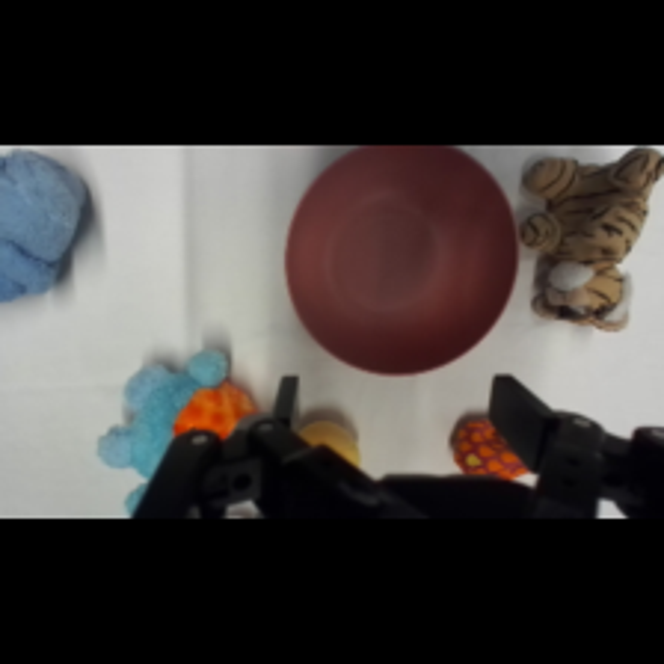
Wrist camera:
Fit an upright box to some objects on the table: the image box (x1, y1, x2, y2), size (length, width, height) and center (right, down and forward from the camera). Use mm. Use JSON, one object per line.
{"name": "red bowl", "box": [288, 145, 519, 374], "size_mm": [172, 171, 54], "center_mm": [54, -59, 301]}

